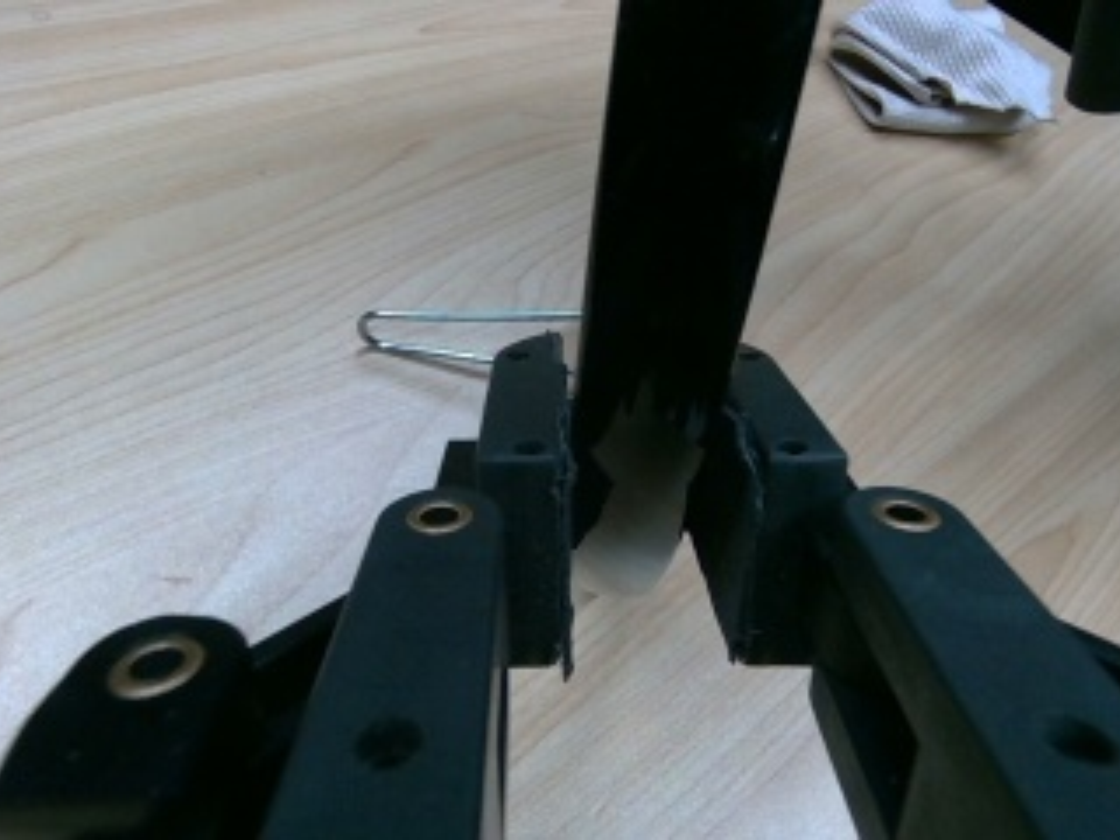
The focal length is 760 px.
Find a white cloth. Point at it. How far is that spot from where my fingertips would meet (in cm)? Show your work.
Where the fingertips would meet: at (607, 387), depth ≈ 10.8 cm
White cloth: at (943, 78), depth ≈ 33.6 cm
Ahead = object depth − fingertip depth = 33.6 − 10.8 = 22.8 cm
Right of the fingertips ≈ 16.0 cm
Down from the fingertips ≈ -14.8 cm
Total distance = √(ahead² + right² + down²) = √(22.8² + 16.0² + (-14.8)²) = 31.5 cm
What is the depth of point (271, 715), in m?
0.063
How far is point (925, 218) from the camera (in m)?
0.315
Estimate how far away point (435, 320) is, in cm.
22.2
